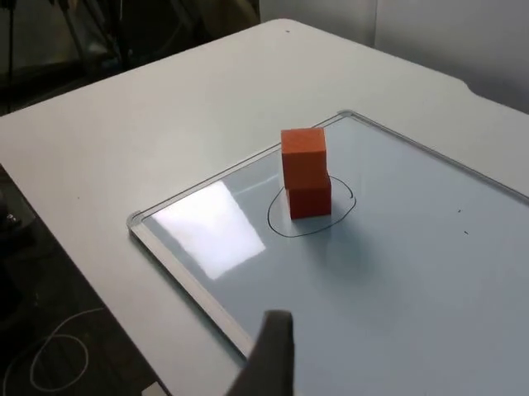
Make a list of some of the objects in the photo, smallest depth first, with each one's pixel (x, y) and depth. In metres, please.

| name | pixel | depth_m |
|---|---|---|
| whiteboard | [416, 281] | 0.526 |
| orange cube | [303, 150] | 0.546 |
| orange cube | [310, 202] | 0.594 |

